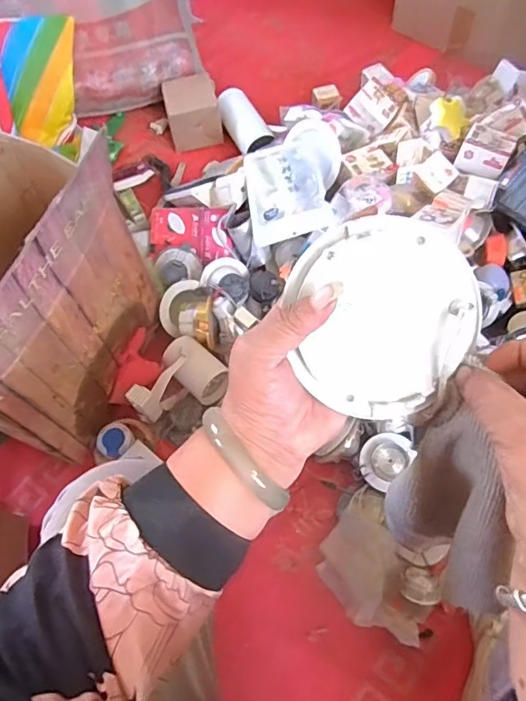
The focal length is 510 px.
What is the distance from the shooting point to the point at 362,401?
29.4 cm

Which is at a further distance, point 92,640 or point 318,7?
point 318,7

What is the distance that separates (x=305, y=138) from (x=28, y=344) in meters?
0.639

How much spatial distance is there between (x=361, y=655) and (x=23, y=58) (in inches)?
48.98

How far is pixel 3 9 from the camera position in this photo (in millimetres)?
1112

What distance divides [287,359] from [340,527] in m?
0.546

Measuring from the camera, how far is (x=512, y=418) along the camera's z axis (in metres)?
0.249

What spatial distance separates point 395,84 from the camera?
3.498 feet

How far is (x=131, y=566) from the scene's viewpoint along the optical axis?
0.887 ft

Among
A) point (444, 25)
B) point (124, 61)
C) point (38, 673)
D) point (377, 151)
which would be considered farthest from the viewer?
point (444, 25)

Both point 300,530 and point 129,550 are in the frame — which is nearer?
point 129,550

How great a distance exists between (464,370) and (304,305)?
4.04 inches

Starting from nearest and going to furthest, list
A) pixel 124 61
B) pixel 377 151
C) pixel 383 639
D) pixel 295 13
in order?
pixel 383 639 < pixel 377 151 < pixel 124 61 < pixel 295 13

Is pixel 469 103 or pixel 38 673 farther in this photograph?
pixel 469 103

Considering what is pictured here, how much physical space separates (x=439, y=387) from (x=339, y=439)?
0.499 meters

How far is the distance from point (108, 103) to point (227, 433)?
1101 mm

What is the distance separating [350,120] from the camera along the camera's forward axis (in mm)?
1014

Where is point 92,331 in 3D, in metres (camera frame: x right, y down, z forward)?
(-0.227, -0.025, 0.677)

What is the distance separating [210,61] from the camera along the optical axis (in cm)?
129.4

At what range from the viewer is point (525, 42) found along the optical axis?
113.0cm

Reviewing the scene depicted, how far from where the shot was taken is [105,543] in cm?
27.7

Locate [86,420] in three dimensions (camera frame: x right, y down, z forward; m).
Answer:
(-0.277, 0.109, 0.796)

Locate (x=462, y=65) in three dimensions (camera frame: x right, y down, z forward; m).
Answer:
(0.490, -0.701, 1.252)
